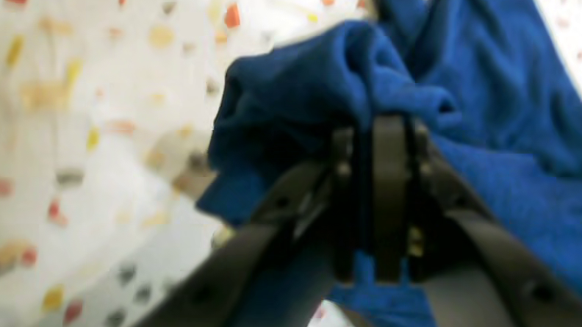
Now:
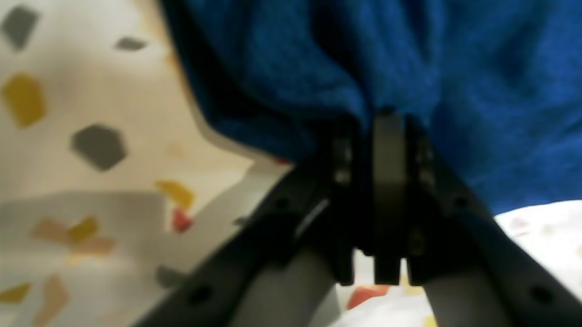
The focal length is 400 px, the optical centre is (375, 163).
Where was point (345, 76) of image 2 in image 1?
moved
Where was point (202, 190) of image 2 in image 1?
out of view
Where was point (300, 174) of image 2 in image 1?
on the gripper
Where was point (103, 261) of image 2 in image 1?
out of view
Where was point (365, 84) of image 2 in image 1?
moved
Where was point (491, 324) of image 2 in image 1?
on the gripper
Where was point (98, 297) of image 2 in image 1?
out of view
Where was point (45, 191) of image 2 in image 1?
out of view
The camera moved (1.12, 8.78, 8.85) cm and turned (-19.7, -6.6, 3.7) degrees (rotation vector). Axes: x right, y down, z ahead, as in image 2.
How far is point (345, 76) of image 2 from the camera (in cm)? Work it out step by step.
Same point in image 1: it moved, so can't triangulate
Depth by eye: about 11.1 cm
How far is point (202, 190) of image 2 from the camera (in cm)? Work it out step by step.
Same point in image 1: out of view, so can't triangulate
Depth by eye: about 13.5 cm
